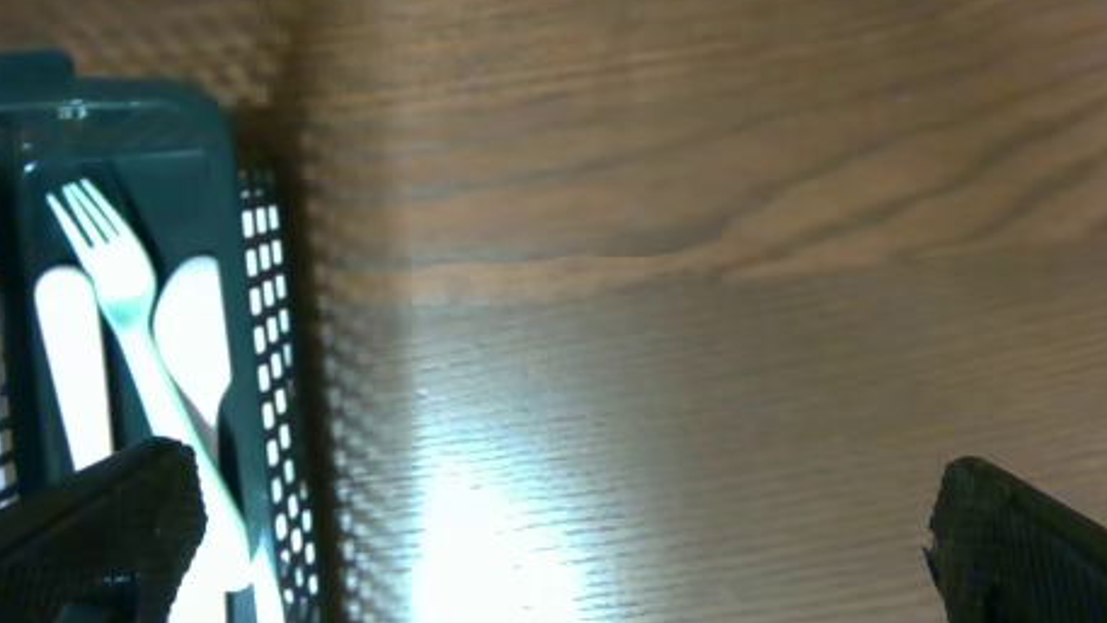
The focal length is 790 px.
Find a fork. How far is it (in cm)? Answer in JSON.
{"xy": [112, 253], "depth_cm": 28.9}
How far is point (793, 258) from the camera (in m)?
0.302
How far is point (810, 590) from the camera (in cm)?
31.2
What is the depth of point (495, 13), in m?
0.294
